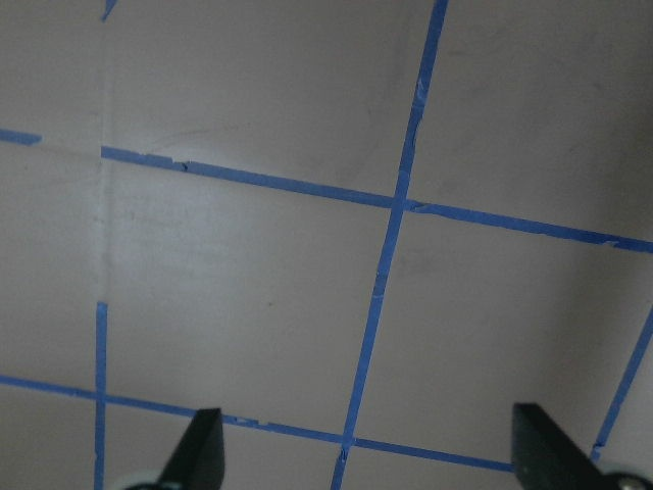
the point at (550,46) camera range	35cm
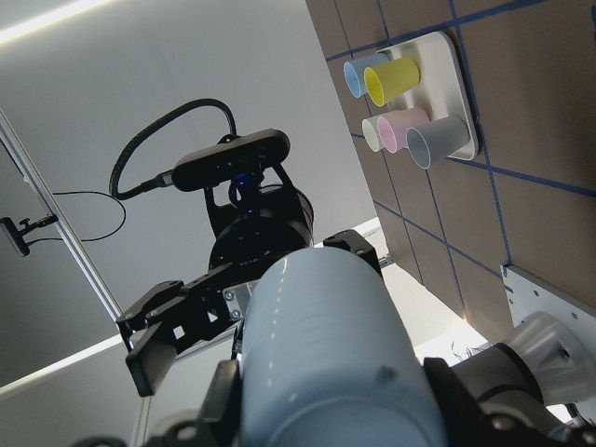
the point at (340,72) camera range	124cm
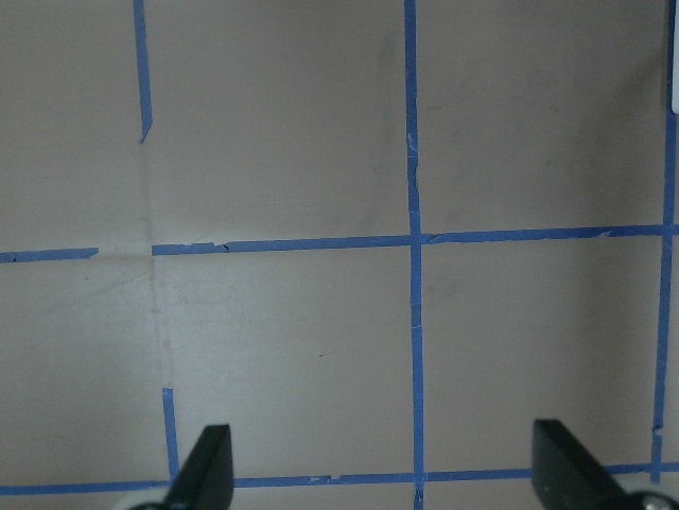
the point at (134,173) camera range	46cm
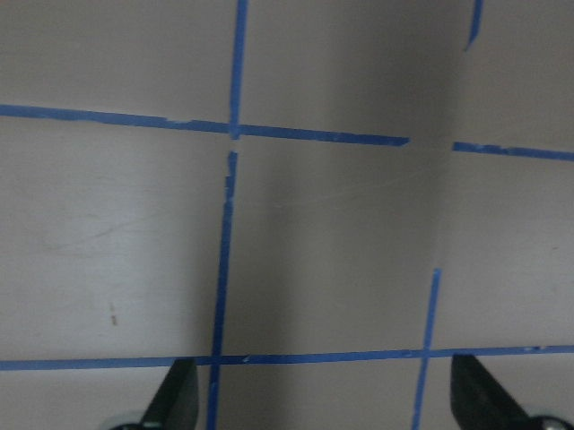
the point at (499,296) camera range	53cm
